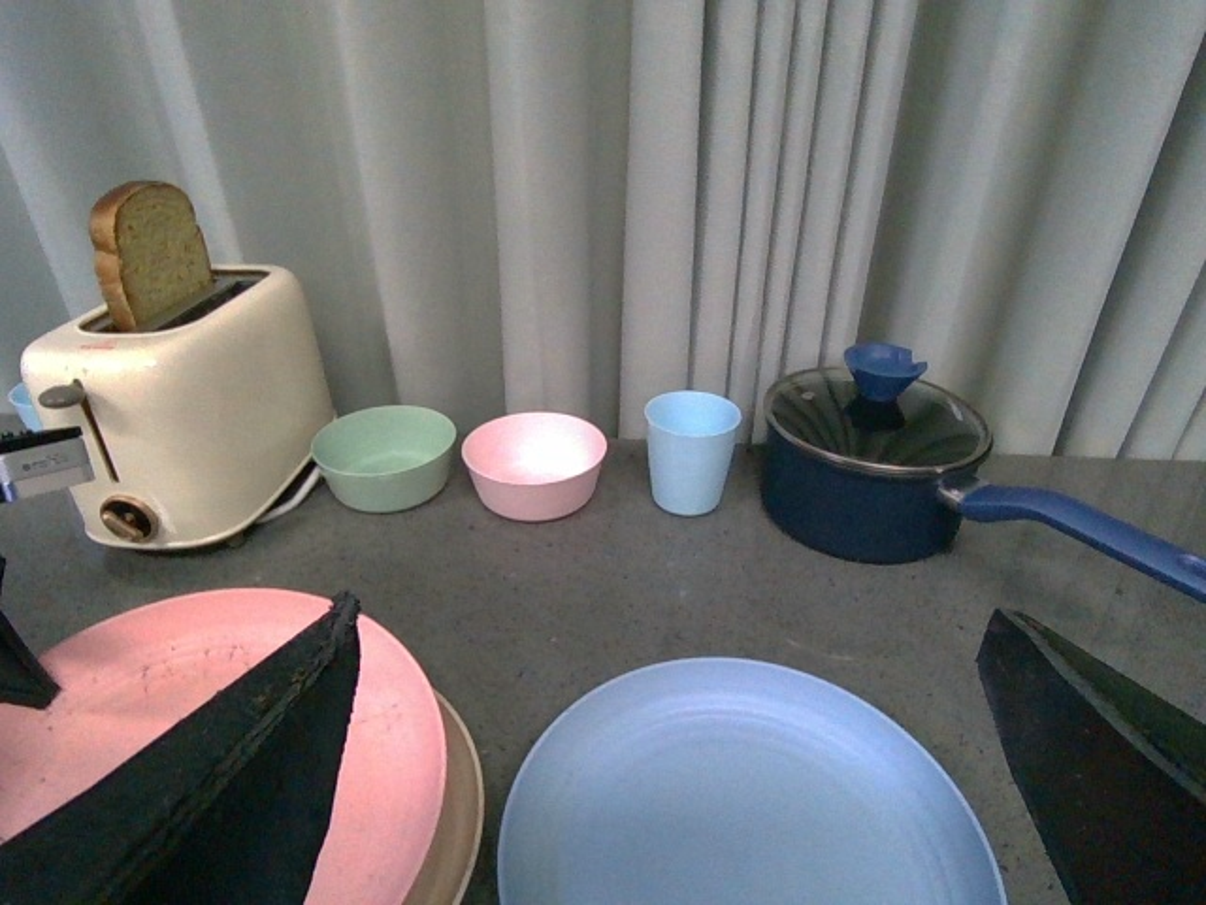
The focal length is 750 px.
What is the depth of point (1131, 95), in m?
0.544
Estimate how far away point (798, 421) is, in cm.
56.8
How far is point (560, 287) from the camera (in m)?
0.642
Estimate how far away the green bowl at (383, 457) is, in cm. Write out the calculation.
Physical size ≈ 11.1 cm
Edges: (313, 459), (449, 459)
Apparent size = 449 - 313 = 136 px
Distance = focal length · physical size / apparent size = 750 · 11.1 / 136 = 61.2 cm
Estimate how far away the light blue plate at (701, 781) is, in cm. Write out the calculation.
Physical size ≈ 21.2 cm
Edges: (515, 781), (952, 781)
Apparent size = 952 - 515 = 437 px
Distance = focal length · physical size / apparent size = 750 · 21.2 / 437 = 36.4 cm
